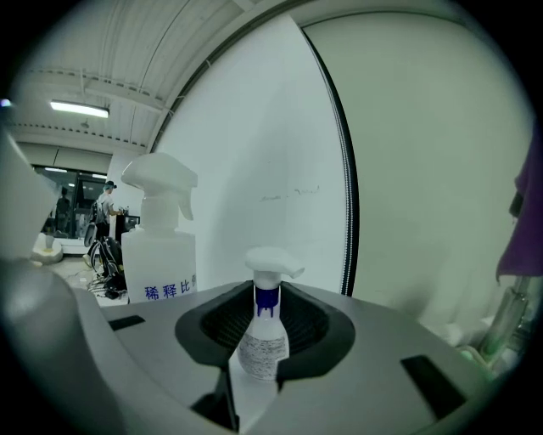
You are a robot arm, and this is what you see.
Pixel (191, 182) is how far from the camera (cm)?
Approximately 12.6 cm
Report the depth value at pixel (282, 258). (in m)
Approximately 0.099 m
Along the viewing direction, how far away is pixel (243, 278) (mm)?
Approximately 263 mm
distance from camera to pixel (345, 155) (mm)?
Approximately 306 mm
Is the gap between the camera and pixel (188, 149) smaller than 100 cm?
Yes
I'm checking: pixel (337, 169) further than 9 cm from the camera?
Yes
